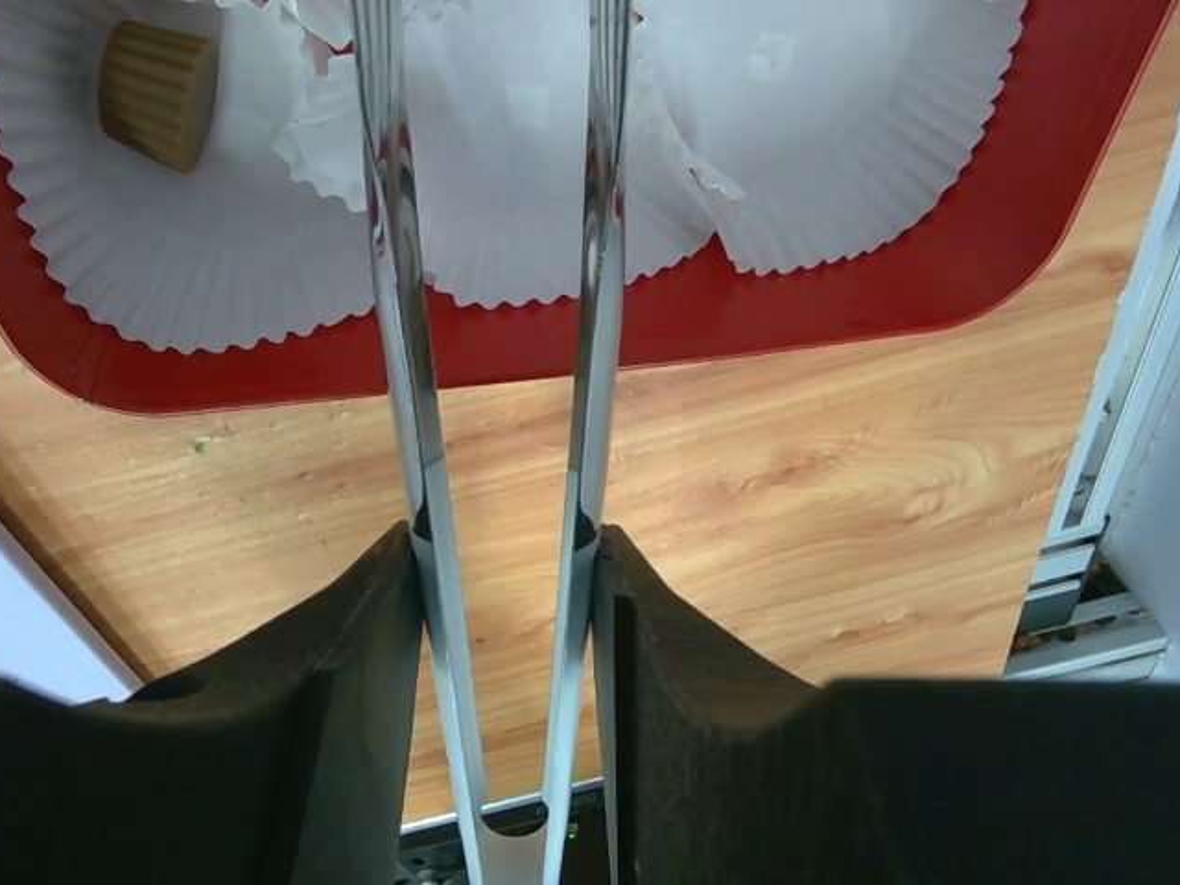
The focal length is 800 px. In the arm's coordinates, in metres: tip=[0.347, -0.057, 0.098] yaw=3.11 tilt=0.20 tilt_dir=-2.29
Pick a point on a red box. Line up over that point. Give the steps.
Red box: at (874, 305)
Going straight down, the gripper lands at: (482, 322)
Gap right in the picture ≈ 0.074 m
Gap up in the picture ≈ 0.030 m
Picture right, in the arm's axes = (cos(yaw), sin(yaw)) = (cos(3.11), sin(3.11)) = (-1.000, 0.032)
Picture up, in the arm's axes = (-sin(yaw), cos(yaw)) = (-0.032, -1.000)
Move = gap right * picture right + gap up * picture up = 0.074 * (-1.000, 0.032) + 0.030 * (-0.032, -1.000) = (-0.075, -0.028) m
Target = tip + move = (0.347, -0.057) + (-0.075, -0.028) = (0.272, -0.085) m
Distance to move = sqrt((-0.075)^2 + (-0.028)^2) = 0.080 m
Lined up before moving (within 0.02 m)? 0.080 >= 0.02, so no
